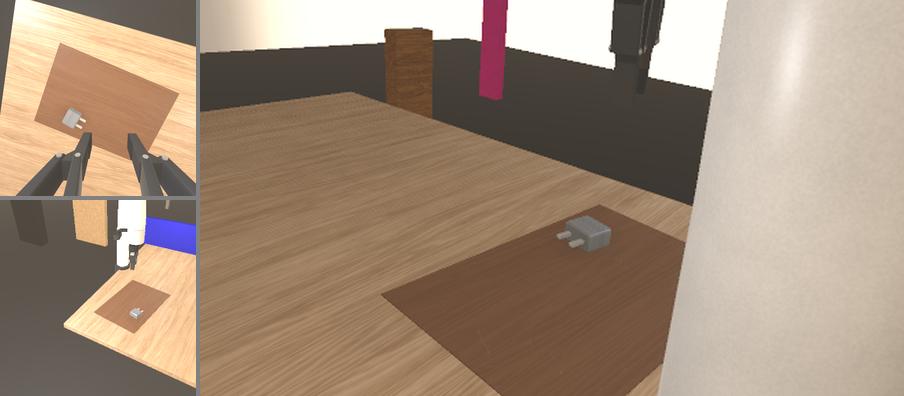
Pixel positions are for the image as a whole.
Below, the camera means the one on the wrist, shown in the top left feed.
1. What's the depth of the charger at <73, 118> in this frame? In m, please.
Approx. 0.336 m.
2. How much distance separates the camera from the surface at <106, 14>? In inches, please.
Approx. 33.8 in.
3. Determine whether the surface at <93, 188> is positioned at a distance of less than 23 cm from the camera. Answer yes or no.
No.
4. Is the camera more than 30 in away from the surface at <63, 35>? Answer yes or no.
No.
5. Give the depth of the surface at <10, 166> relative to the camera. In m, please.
Approx. 0.410 m.
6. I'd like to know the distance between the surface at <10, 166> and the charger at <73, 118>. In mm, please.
Approx. 280 mm.
